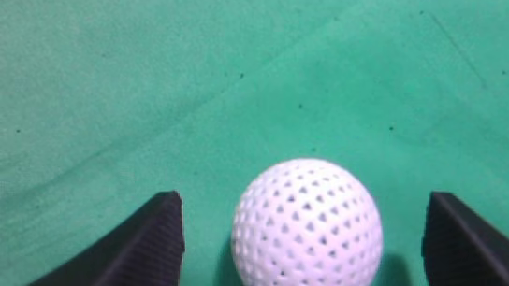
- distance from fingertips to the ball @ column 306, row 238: 1.9 cm
